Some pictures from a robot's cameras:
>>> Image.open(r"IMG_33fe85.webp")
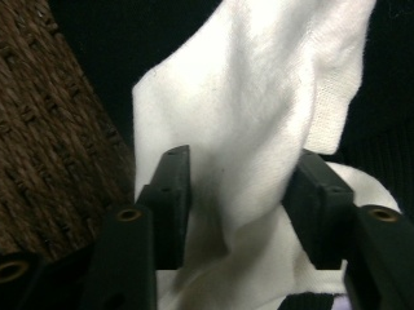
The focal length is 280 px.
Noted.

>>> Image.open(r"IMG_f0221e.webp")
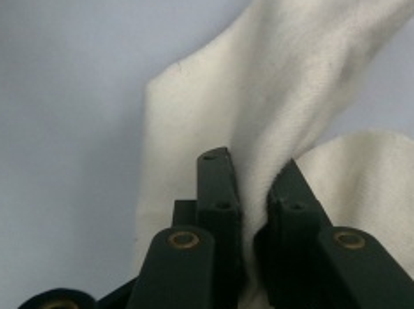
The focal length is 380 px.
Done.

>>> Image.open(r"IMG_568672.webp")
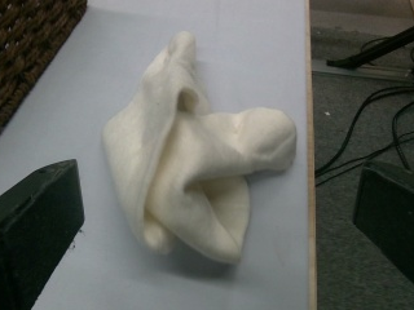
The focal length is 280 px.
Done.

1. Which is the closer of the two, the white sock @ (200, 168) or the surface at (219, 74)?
The closer one is the white sock @ (200, 168).
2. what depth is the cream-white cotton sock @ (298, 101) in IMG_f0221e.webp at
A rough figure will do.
It's 4 in away.
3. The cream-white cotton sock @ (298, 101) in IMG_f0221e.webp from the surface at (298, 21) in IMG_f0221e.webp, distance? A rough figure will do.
~1 in
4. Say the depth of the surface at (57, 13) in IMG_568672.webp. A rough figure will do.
Somewhere near 9 in.
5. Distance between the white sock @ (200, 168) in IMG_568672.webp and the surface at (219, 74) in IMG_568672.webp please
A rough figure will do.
The distance is about 5 in.
